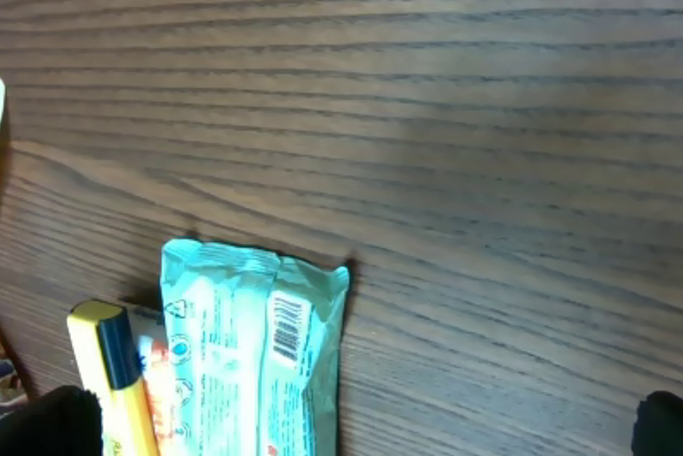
How far does the hand need to go straight ahead to be even with the yellow marker-like stick (m)? Use a full sentence.
=> The forward offset of the yellow marker-like stick from the gripper's fingertips along the tool axis is 0.110 m.
How far does the TCP still need to travel forward to reach the level of the teal plastic packet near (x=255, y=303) (m)? Use a full sentence.
=> The forward distance from the fingertips along the gripper's axis to the teal plastic packet is 0.109 m.
Do we move right or left to line up with the teal plastic packet? Use a full sentence.
=> To grasp the teal plastic packet, the jaws have to slide left.
Q: lateral offset of the yellow marker-like stick from the end effector's fingertips. [m] Use a full sentence.
=> Lining my fingers up with the yellow marker-like stick takes a sideways move of 0.109 m to the left.
